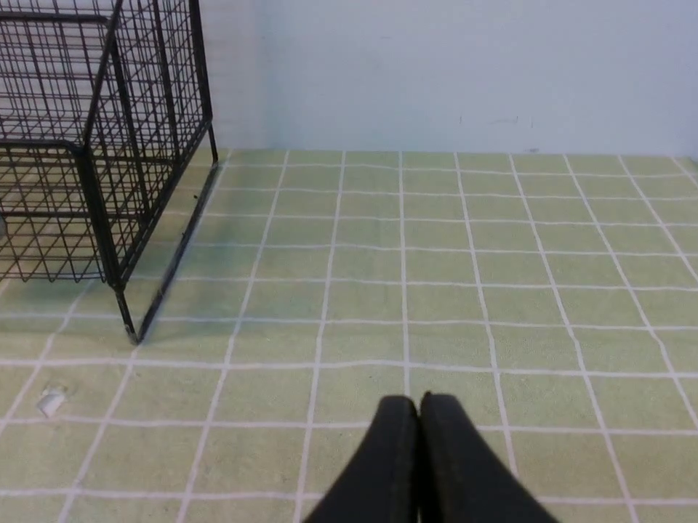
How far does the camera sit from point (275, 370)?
353mm

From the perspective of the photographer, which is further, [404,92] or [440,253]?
[404,92]

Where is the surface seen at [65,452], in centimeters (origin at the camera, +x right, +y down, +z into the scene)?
(-12.9, 8.8, 31.1)

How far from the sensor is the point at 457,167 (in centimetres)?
55.6

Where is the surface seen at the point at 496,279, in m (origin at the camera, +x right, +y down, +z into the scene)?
(0.095, 0.011, 0.419)

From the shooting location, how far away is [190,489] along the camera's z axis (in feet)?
0.957

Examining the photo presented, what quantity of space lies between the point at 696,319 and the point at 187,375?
29.4cm

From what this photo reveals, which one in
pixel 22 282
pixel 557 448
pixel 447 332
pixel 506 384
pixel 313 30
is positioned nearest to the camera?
pixel 557 448

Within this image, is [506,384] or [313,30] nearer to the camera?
[506,384]

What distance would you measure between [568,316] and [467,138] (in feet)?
0.767

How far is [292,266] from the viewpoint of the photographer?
1.424 feet

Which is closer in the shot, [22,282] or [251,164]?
[22,282]

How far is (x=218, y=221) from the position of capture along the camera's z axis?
19.10 inches

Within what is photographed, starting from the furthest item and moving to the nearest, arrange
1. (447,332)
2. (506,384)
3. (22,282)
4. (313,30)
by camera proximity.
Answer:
1. (313,30)
2. (22,282)
3. (447,332)
4. (506,384)

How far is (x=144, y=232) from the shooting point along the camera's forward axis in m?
0.394

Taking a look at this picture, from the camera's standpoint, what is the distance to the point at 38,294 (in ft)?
1.352

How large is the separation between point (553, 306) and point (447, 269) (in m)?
0.073

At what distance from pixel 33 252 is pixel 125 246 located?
0.095 meters

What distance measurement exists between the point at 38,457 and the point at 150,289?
0.128m

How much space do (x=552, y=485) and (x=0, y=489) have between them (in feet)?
0.787

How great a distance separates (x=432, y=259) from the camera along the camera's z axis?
1.443 ft

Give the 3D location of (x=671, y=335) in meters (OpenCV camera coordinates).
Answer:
(0.186, 0.043, 0.370)

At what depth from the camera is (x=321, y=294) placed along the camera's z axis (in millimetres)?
408
